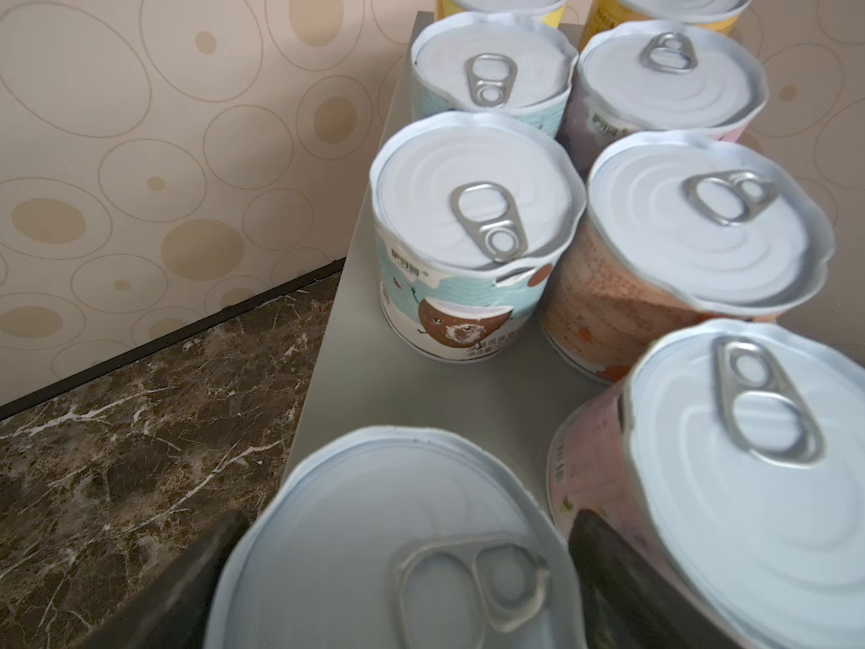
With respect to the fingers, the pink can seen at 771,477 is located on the right.
